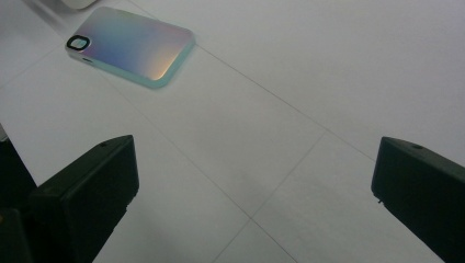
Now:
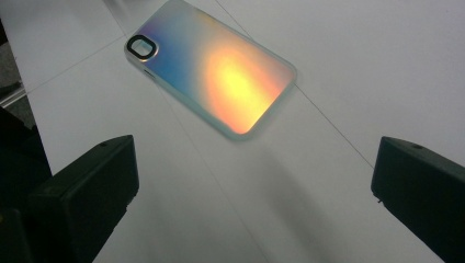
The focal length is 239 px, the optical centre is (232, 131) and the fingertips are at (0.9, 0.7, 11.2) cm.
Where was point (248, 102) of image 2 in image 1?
[160, 59]
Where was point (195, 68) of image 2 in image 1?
[120, 47]
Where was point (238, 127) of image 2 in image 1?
[154, 76]
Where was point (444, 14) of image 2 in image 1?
out of view
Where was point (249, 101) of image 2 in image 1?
[160, 58]
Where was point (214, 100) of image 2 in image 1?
[135, 63]
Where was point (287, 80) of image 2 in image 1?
[187, 40]
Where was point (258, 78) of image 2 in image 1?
[165, 43]
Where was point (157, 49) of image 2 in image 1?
[90, 41]
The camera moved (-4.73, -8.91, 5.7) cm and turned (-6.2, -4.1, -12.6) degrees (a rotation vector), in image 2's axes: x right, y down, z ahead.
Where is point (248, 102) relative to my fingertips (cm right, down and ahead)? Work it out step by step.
Same point in image 1: (160, 59)
Lens distortion: small
Corrected for the turn = (160, 59) rotated by (6.2, 4.1, 12.6) degrees = (196, 19)
Disparity in y = 19 − 102 = -83 px
Pixels from centre = 19 − 131 = -112 px
Depth = (focal length × move down − pixels from centre × move ahead) / disparity = (239 × (-8.91) − (-112) × 5.7) / (-83) = (-2129.49 − (-638.4)) / (-83) = -1491.09 / (-83) = 18.0 cm
Right of the camera = (x − centre x) × depth / focal length = (248 − 232) × 18.0 / 239 = 1.2 cm
Down from the camera = (y − centre y) × depth / focal length = (102 − 131) × 18.0 / 239 = -2.2 cm
Offset = (right, down, depth) − fingertips = (1.2, -2.2, 18.0) − (0.9, 0.7, 11.2) = (0.3, -2.9, 6.8) cm
Between the fingers? no
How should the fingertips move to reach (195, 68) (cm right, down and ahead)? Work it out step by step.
Same point in image 1: (120, 47)
Lens distortion: small
Corrected for the turn = (120, 47) rotated by (6.2, 4.1, 12.6) degrees = (159, -2)
Disparity in y = -2 − 68 = -70 px
Pixels from centre = -2 − 131 = -133 px
Depth = (focal length × move down − pixels from centre × move ahead) / disparity = (239 × (-8.91) − (-133) × 5.7) / (-70) = (-2129.49 − (-758.1)) / (-70) = -1371.39 / (-70) = 19.6 cm
Right of the camera = (x − centre x) × depth / focal length = (195 − 232) × 19.6 / 239 = -3.0 cm
Down from the camera = (y − centre y) × depth / focal length = (68 − 131) × 19.6 / 239 = -5.2 cm
Offset = (right, down, depth) − fingertips = (-3.0, -5.2, 19.6) − (0.9, 0.7, 11.2) = (-3.9, -5.9, 8.4) cm
Between the fingers? no
